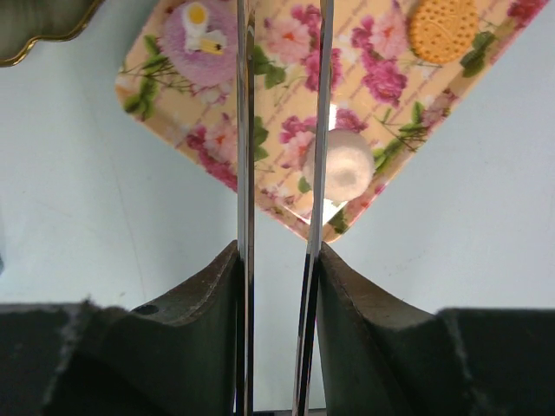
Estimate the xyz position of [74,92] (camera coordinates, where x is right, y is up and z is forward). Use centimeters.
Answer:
(-16.0, 9.1, 25.8)

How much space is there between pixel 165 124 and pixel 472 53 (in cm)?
24.1

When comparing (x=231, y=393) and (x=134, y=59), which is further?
(x=134, y=59)

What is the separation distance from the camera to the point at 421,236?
1.004 feet

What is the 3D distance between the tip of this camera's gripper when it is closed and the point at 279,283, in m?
0.177

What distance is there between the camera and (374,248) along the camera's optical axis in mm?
309

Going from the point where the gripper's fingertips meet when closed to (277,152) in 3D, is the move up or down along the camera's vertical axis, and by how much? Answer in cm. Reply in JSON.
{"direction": "up", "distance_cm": 6.3}

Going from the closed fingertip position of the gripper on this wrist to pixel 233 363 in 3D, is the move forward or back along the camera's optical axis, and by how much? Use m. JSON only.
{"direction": "back", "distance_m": 0.036}

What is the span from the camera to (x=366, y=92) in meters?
0.260

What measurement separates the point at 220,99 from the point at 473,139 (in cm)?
20.8

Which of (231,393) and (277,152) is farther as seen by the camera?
(277,152)

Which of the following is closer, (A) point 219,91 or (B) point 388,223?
(A) point 219,91

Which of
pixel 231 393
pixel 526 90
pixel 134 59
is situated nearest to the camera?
pixel 231 393

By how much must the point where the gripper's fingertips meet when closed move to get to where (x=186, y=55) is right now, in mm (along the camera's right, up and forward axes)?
(-62, 119, 75)

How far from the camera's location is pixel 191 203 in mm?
290

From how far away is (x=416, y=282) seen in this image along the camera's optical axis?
0.322 metres

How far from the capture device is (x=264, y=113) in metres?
0.264

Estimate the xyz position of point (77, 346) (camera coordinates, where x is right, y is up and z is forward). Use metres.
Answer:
(-0.021, -0.014, 0.034)

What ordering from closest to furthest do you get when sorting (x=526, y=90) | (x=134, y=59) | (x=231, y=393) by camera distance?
(x=231, y=393), (x=134, y=59), (x=526, y=90)

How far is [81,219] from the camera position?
0.292m

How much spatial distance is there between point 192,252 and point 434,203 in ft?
0.718

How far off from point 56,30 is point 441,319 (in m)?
0.274

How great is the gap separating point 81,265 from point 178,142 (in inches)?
5.96

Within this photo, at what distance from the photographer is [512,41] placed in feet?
0.787

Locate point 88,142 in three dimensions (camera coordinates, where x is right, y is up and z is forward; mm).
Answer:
(-155, 54, 271)

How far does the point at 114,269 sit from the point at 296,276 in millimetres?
167

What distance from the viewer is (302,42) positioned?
0.247m
